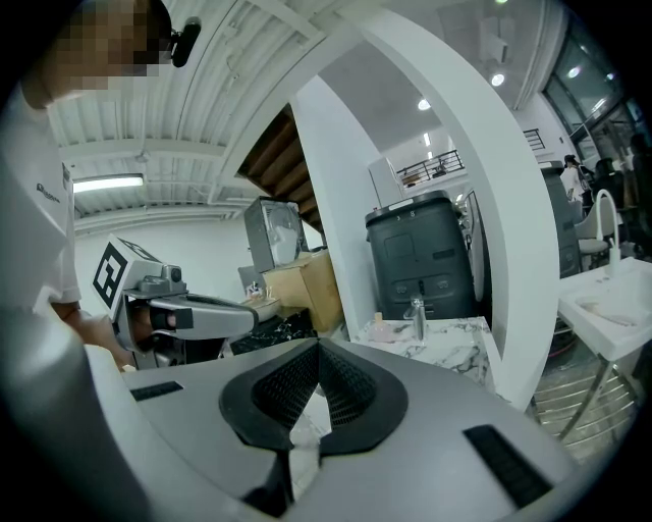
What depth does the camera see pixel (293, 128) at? 147 centimeters
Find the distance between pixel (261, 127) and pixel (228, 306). 198 centimeters
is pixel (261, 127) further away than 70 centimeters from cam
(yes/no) yes
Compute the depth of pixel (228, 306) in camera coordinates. 14 centimeters
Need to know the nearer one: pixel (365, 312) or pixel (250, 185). pixel (365, 312)
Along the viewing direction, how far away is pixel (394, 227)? 82 centimeters
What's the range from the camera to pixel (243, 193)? 258 centimeters
